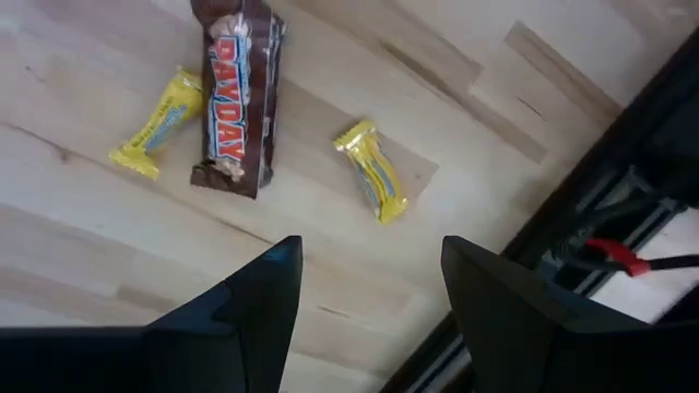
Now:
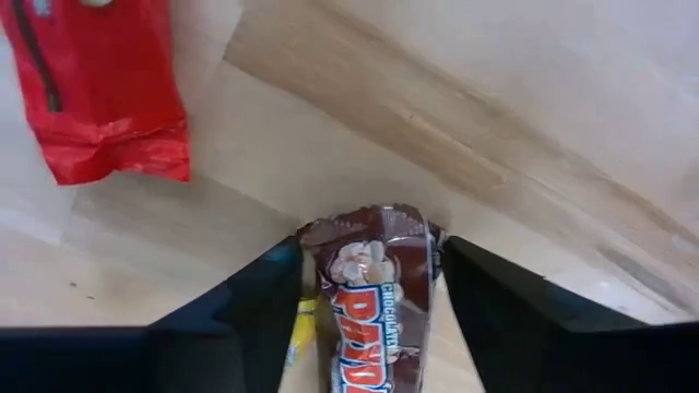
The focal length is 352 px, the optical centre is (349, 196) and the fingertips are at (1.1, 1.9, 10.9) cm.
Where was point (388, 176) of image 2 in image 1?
out of view
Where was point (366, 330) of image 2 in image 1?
[229, 69]
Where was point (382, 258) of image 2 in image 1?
[241, 20]
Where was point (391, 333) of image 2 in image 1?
[244, 73]
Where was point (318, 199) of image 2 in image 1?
out of view
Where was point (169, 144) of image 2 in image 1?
out of view
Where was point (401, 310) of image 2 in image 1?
[250, 56]
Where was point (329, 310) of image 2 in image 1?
[208, 58]
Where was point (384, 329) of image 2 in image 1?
[240, 69]
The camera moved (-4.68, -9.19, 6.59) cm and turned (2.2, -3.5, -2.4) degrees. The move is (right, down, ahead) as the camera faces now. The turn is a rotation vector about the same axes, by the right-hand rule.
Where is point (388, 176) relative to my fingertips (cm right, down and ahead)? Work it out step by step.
In image 1: out of view, so can't triangulate
Estimated depth ≈ 10.6 cm
Right of the camera = (x - centre x) · depth / focal length = (388 - 349) · 10.6 / 352 = 1.2 cm
Down from the camera = (y - centre y) · depth / focal length = (176 - 196) · 10.6 / 352 = -0.6 cm
Offset = (right, down, depth) - fingertips = (1.2, -0.6, 10.6) - (1.1, 1.9, 10.9) = (0.1, -2.5, -0.3) cm
Between the fingers? no
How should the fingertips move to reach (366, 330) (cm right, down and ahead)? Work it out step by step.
In image 1: (229, 69)
Lens distortion: small
Without the rotation = (229, 69) rotated by (-2.2, 3.5, 2.4) degrees = (259, 82)
Shift in y = 82 - 330 = -248 px
Pixels from centre = 82 - 196 = -114 px
Depth = (focal length · move down - pixels from centre · move ahead) / shift = (352 · (-9.19) - (-114) · 6.59) / (-248) = (-3234.88 - (-751.26)) / (-248) = -2483.62 / (-248) = 10.0 cm
Right of the camera = (x - centre x) · depth / focal length = (366 - 349) · 10.0 / 352 = 0.5 cm
Down from the camera = (y - centre y) · depth / focal length = (330 - 196) · 10.0 / 352 = 3.8 cm
Offset = (right, down, depth) - fingertips = (0.5, 3.8, 10.0) - (1.1, 1.9, 10.9) = (-0.6, 1.9, -0.9) cm
Between the fingers? maybe
